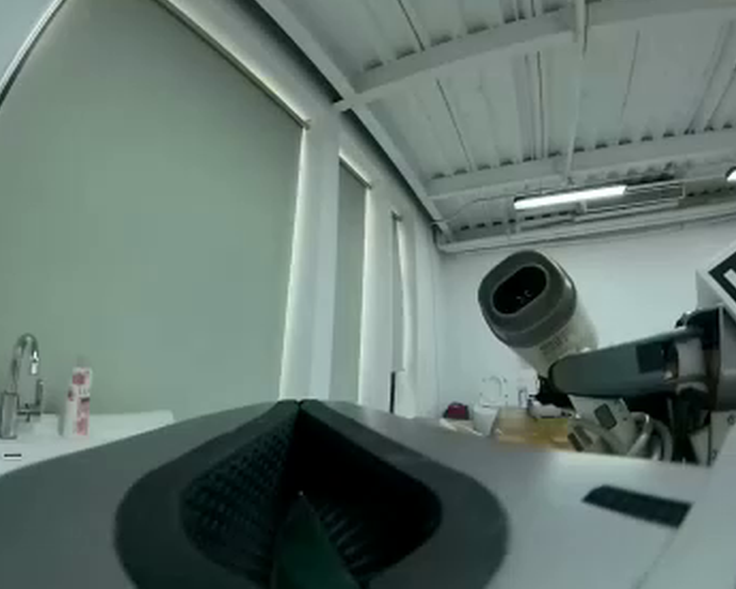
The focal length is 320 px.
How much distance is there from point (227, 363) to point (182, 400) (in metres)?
0.26

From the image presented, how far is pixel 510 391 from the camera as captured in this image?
3761 mm

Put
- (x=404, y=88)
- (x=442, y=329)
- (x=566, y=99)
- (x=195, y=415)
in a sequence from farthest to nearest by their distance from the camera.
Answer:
(x=442, y=329), (x=566, y=99), (x=404, y=88), (x=195, y=415)

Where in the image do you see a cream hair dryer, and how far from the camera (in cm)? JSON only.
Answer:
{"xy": [534, 306], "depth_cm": 20.6}

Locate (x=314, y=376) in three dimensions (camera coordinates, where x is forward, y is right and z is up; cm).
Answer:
(166.4, -26.8, -43.4)

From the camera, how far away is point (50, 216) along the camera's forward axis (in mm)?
641

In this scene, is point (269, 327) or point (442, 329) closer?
point (269, 327)

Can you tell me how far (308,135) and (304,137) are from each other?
0.03 m

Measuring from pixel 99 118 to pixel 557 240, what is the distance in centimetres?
447.9

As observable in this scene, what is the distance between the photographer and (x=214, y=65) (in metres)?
1.22

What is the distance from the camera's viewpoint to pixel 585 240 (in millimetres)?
3691

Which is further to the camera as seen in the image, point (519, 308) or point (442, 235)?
point (442, 235)

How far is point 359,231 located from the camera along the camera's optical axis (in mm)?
2545

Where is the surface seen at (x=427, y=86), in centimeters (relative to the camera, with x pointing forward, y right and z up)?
(200.1, 47.5, 142.5)

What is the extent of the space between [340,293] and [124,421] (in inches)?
62.97

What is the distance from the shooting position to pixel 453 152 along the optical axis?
279.5 cm

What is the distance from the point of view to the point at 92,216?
0.77 meters

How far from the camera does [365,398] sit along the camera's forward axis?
2.44 m
